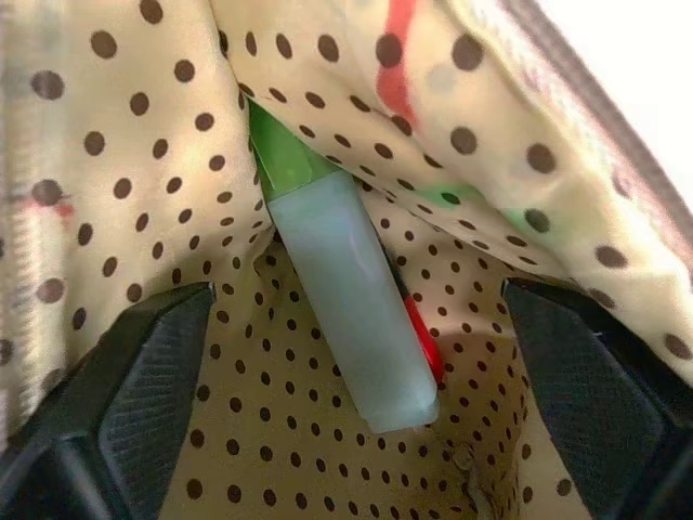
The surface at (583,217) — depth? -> Roughly 62 millimeters.
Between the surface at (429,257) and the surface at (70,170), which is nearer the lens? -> The surface at (70,170).
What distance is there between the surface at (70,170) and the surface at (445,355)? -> Roughly 152 millimeters.
